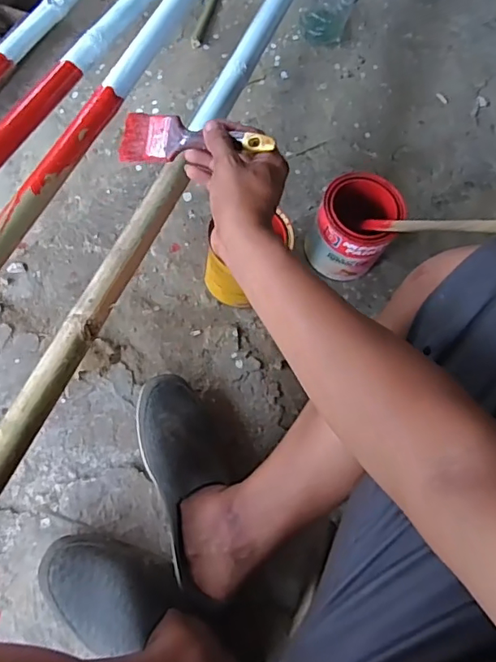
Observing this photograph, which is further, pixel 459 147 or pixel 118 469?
pixel 459 147

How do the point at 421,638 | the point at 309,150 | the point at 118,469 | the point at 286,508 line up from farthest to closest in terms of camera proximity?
1. the point at 309,150
2. the point at 118,469
3. the point at 286,508
4. the point at 421,638

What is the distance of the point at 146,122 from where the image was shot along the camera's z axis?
538mm

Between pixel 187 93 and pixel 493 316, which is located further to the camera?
pixel 187 93

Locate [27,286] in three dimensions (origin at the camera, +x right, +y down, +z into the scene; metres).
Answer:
(-0.320, -0.065, 0.736)

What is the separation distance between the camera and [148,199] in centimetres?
58.2

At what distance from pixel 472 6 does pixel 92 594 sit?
1162mm

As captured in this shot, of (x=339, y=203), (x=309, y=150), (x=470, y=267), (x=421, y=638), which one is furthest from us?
(x=309, y=150)

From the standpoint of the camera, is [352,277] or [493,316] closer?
[493,316]

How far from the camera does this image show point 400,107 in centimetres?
89.7

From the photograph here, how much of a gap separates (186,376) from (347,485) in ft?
0.936

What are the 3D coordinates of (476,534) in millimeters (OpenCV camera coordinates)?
(126, 111, 321)

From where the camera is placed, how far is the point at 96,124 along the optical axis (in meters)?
0.565

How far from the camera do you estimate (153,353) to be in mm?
742

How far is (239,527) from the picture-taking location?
22.81 inches

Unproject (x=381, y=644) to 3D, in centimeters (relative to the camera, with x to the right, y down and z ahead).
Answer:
(9.5, 22.6, 42.7)

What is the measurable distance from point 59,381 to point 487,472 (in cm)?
37.1

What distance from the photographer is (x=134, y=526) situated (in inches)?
26.59

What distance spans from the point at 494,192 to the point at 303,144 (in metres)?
0.315

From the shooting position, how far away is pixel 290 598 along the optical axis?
676 millimetres

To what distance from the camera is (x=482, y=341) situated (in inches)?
17.15

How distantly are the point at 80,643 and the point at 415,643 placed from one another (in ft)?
1.293

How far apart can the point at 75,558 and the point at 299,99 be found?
0.766 meters
